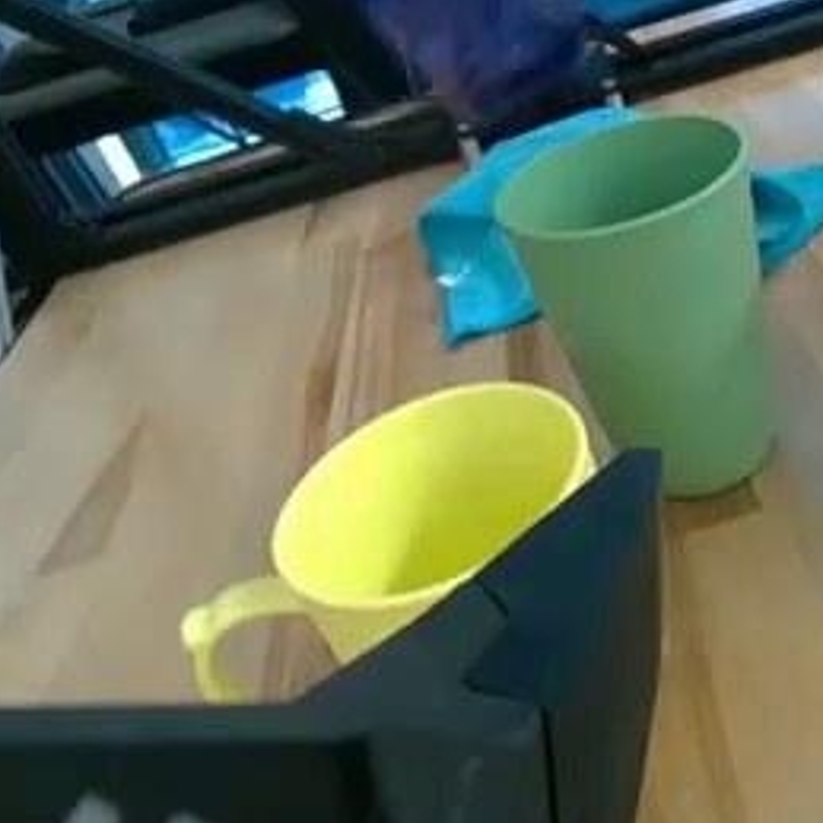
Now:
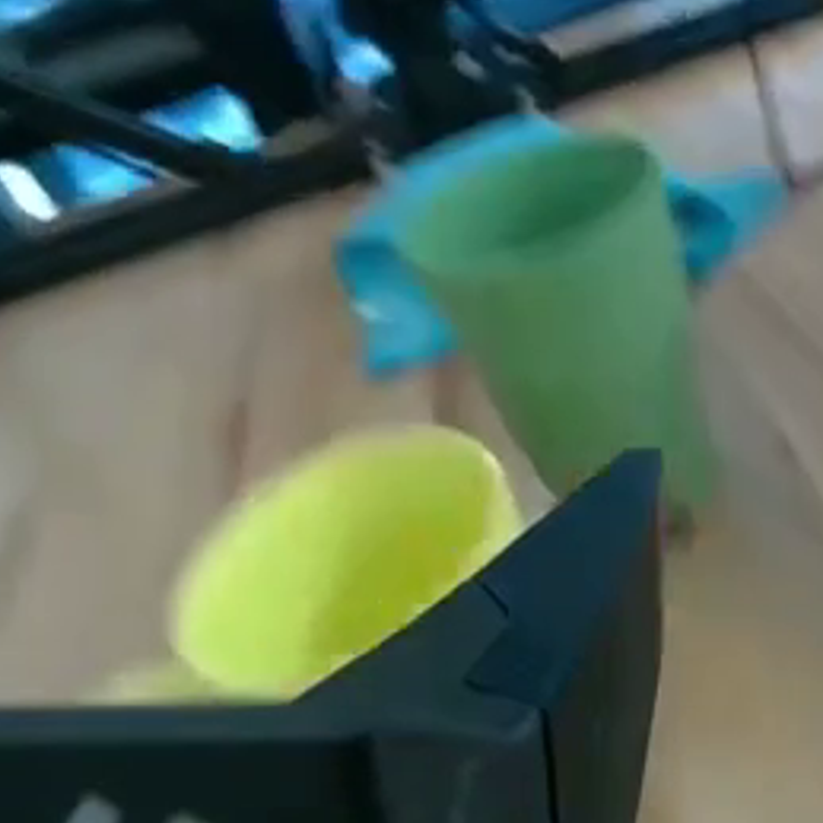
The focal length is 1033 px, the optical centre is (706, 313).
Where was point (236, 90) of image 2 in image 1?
[330, 69]
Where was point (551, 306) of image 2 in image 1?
[634, 276]
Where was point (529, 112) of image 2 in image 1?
[613, 104]
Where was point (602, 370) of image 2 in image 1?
[678, 341]
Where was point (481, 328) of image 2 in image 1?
[566, 295]
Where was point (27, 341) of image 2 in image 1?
[128, 296]
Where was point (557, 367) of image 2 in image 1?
[636, 336]
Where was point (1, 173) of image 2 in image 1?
[108, 138]
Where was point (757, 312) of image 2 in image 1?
out of view
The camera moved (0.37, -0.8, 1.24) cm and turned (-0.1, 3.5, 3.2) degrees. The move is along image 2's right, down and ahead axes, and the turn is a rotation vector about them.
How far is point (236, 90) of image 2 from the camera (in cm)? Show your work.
Same point in image 1: (330, 69)
Lens distortion: small
With the camera's turn undone = (330, 69) rotated by (0.1, -3.5, -3.2) degrees = (243, 85)
Shift in x = 243 - 236 = 7 px, too small to triangulate
Estimated depth ≈ 101.6 cm
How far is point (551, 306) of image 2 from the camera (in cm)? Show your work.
Same point in image 1: (634, 276)
Lens distortion: small
With the camera's turn undone = (634, 276) rotated by (0.1, -3.5, -3.2) degrees = (568, 280)
Shift in y = 280 - 306 = -26 px
Pixels from centre = 280 - 313 = -33 px
Depth = (focal length × move down - pixels from centre × move ahead) / shift = (1033 × (-0.8) - (-33) × 1.24) / (-26) = (-826.4 - (-40.92)) / (-26) = -785.48 / (-26) = 30.2 cm
